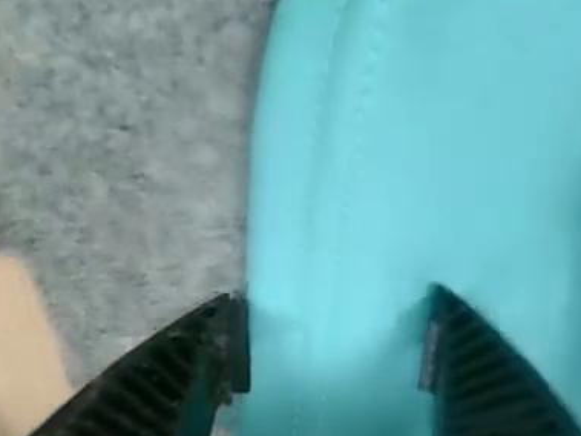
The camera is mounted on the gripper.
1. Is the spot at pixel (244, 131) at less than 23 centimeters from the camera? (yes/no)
Yes.
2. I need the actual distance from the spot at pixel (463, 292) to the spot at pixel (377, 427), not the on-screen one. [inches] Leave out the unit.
1.3
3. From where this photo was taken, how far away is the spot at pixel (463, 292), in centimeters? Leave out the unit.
11.8
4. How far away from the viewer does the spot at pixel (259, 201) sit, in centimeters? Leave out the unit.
11.3
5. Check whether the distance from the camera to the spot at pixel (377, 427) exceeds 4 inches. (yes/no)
Yes.
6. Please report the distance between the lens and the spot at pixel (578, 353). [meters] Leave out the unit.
0.121
